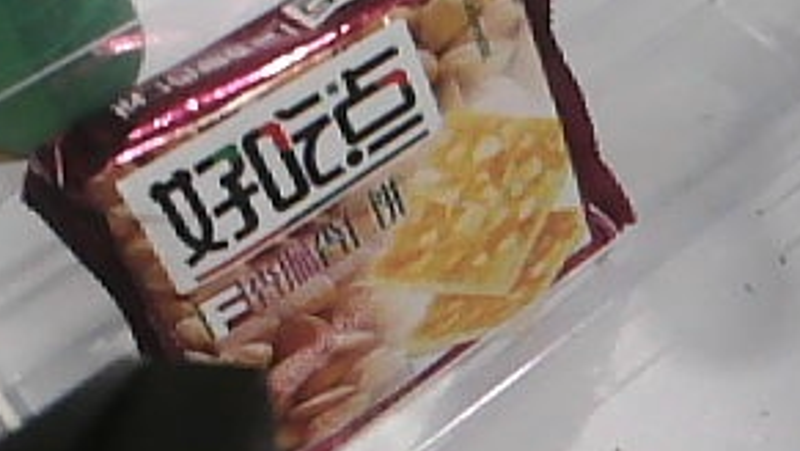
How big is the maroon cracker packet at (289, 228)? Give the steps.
Actual size ~ 13.3 cm
Edges: (136, 336), (553, 44)
Apparent size = sqrt((553 - 136)**2 + (336 - 44)**2) = 509 px
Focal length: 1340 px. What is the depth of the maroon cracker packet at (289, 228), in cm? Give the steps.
Distance = focal length * actual size / apparent size = 1340 * 13.3 / 509 = 35.0 cm
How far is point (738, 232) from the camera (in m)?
0.443
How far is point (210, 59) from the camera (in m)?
0.328
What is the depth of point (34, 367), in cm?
41.9
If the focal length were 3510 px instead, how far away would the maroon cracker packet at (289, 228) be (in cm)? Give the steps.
Distance = focal length * actual size / apparent size = 3510 * 13.3 / 509 = 91.7 cm
